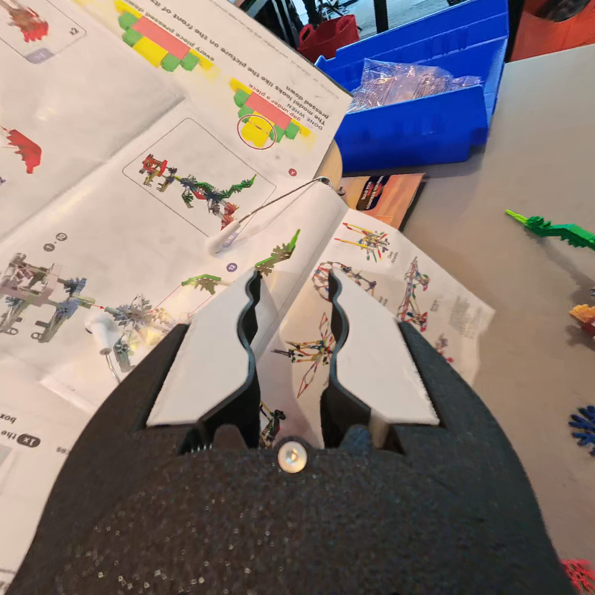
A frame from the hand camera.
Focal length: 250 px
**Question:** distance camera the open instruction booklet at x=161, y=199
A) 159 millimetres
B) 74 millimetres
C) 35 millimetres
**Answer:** A)

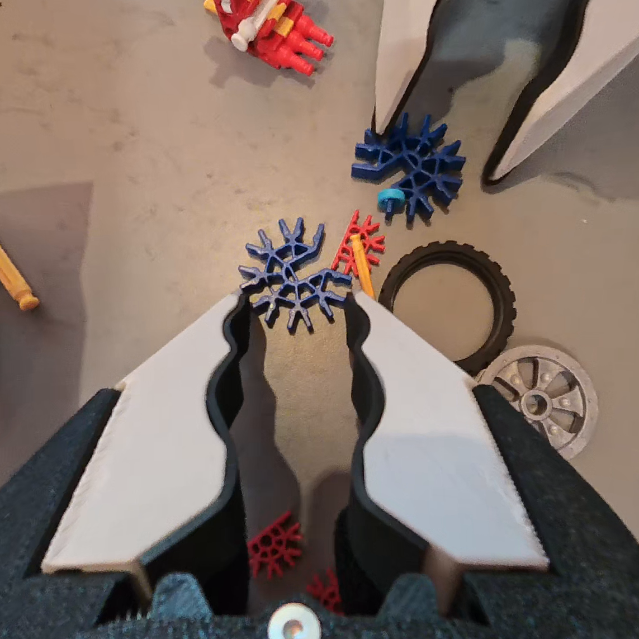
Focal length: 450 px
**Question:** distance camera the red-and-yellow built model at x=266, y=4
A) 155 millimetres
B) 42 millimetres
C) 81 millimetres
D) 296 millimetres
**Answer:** A)

